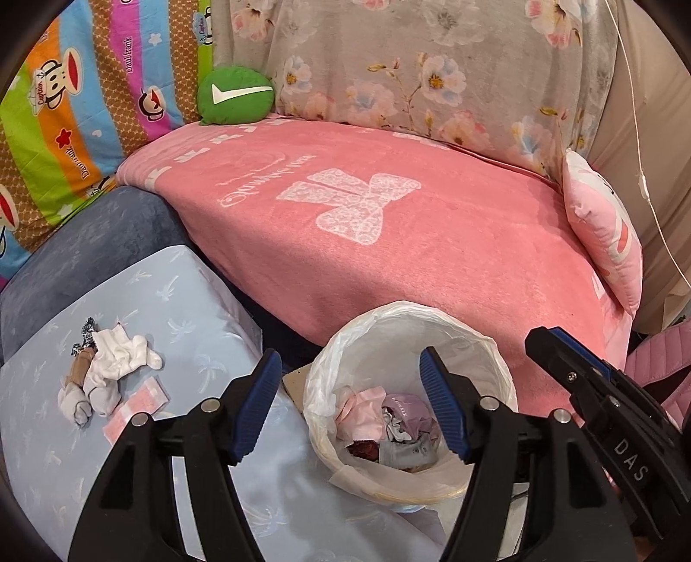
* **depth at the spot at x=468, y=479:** 20.1 centimeters.
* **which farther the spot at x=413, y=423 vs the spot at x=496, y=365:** The spot at x=413, y=423.
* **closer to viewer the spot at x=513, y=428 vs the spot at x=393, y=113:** The spot at x=513, y=428.
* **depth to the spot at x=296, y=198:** 45.9 centimeters.
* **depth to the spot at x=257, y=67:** 83.5 centimeters.
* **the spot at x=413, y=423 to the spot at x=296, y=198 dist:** 44.3 centimeters.
